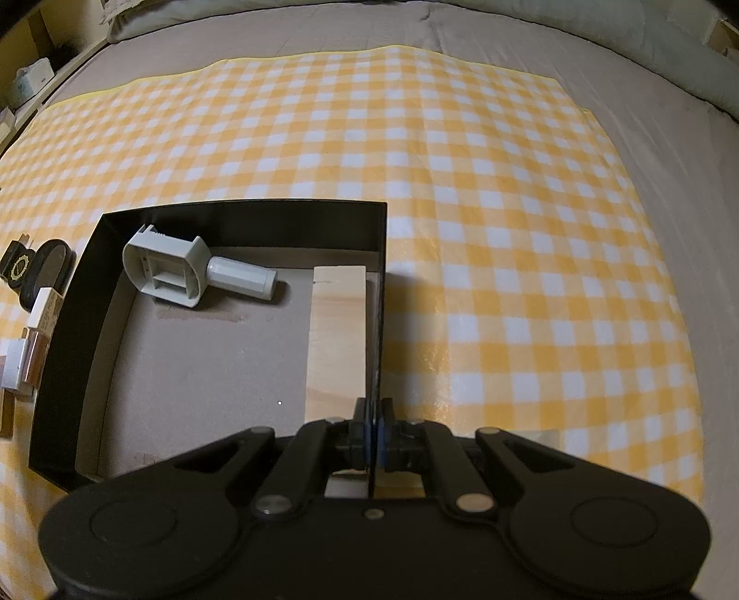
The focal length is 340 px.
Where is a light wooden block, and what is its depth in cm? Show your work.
Position in the image: (338, 341)
Opposite edges: (308, 342), (366, 344)
Size in the image = sqrt((366 - 308)^2 + (344 - 342)^2) = 58 px
Real size ≈ 3.2 cm
Distance = focal length * real size / size in the image = 340 * 3.2 / 58 = 18.8 cm
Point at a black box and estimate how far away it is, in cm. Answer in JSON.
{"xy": [239, 218], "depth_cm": 18.6}
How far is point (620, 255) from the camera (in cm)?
25.0
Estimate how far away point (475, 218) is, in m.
0.253
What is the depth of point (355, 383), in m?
0.182
